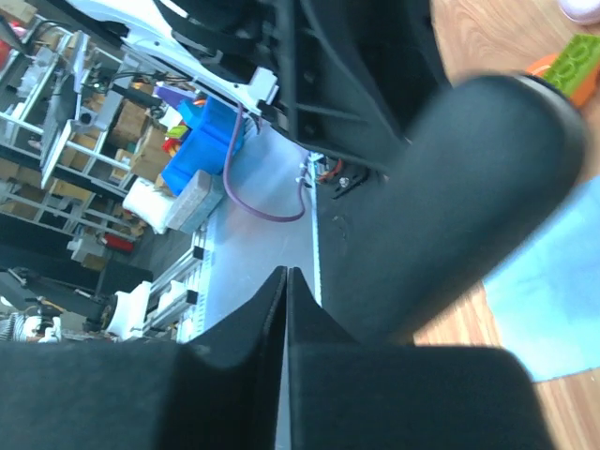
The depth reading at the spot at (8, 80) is 158.7 inches.
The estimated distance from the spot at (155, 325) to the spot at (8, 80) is 171.5 inches.
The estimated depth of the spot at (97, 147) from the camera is 167.9 inches.
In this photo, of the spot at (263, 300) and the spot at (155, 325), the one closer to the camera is the spot at (263, 300).
